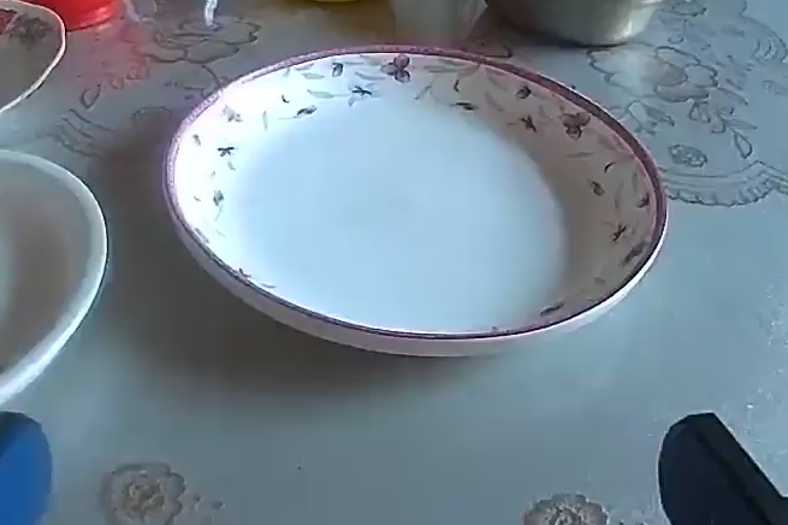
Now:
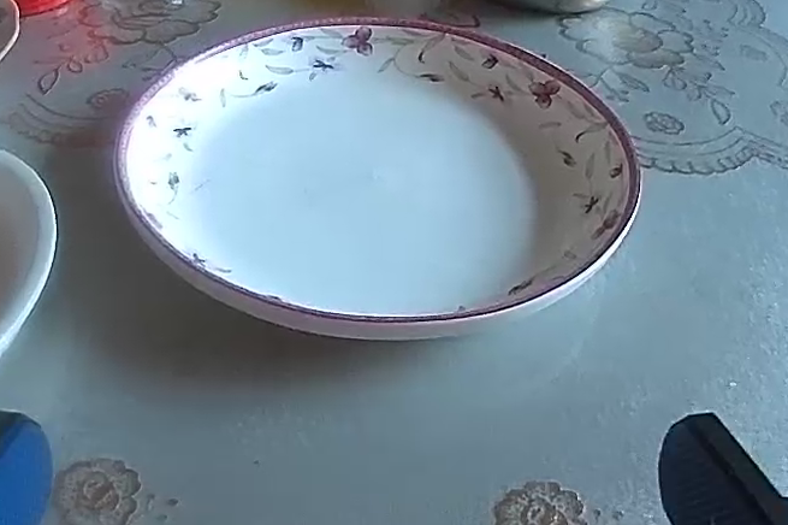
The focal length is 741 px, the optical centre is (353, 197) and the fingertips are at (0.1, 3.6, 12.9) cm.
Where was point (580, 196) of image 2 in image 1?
[609, 224]
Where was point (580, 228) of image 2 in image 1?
[609, 254]
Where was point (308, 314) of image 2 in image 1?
[352, 329]
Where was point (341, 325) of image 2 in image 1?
[383, 341]
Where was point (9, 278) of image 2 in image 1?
[59, 286]
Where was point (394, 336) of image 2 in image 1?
[433, 352]
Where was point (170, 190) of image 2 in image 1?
[215, 207]
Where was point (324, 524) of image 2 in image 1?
out of view
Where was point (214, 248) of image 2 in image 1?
[260, 264]
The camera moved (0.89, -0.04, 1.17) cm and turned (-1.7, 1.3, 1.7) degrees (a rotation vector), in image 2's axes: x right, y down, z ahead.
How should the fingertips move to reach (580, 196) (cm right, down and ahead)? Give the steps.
Match in image 1: (609, 224)
Lens distortion: too large to triangulate
Depth by eye ≈ 29.3 cm
Right of the camera ≈ 9.3 cm
Down from the camera ≈ 0.0 cm
Offset = (right, down, depth) - fingertips = (9.3, 0.0, 29.3) - (0.1, 3.6, 12.9) = (9.2, -3.6, 16.4) cm
Between the fingers? no
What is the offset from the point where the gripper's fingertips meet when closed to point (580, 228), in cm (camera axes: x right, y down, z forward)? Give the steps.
Match in image 1: (609, 254)
Lens distortion: too large to triangulate
Depth by eye ≈ 27.6 cm
Right of the camera ≈ 8.7 cm
Down from the camera ≈ 1.2 cm
Offset = (right, down, depth) - fingertips = (8.7, 1.2, 27.6) - (0.1, 3.6, 12.9) = (8.6, -2.4, 14.7) cm
Between the fingers? no
